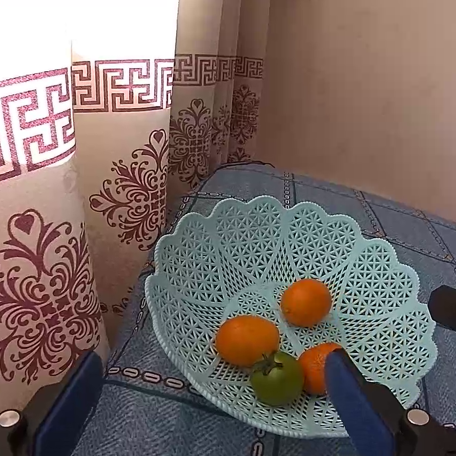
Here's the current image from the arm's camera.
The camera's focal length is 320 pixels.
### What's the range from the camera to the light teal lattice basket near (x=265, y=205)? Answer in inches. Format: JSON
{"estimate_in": 11.3}

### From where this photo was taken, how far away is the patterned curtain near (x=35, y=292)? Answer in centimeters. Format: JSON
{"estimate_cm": 17.0}

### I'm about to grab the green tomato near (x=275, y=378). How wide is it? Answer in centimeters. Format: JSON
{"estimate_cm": 3.2}

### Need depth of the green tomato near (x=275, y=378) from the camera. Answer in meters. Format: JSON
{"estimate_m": 0.174}

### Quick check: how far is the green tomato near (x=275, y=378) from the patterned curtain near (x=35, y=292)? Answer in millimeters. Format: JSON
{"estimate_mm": 153}

